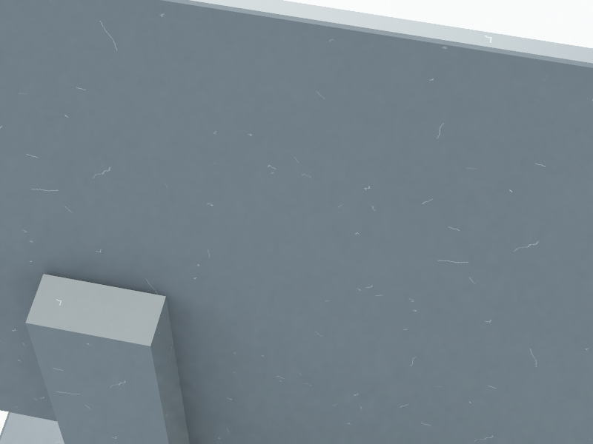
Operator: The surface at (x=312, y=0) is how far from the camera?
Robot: That's 110.3 cm.
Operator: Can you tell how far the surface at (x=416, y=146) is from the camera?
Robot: About 51.2 cm.
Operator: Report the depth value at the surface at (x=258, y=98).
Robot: I'd estimate 50.8 cm.
